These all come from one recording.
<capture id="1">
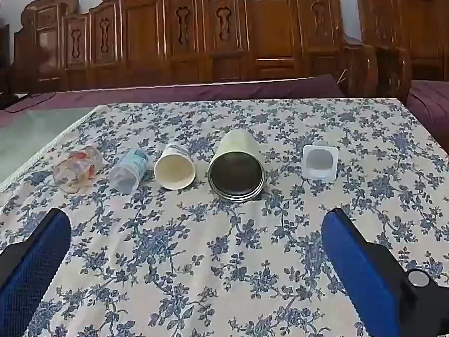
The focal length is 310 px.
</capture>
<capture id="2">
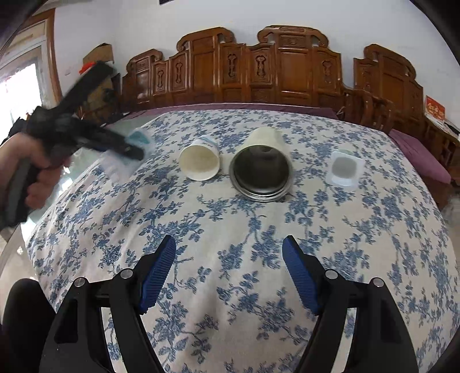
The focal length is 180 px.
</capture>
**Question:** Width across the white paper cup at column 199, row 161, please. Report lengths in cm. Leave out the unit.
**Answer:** 7.8

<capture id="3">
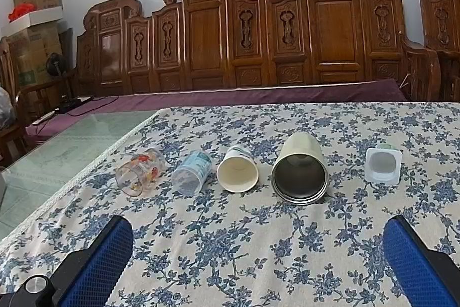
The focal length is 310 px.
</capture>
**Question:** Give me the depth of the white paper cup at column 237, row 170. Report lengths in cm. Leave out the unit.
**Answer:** 53.6

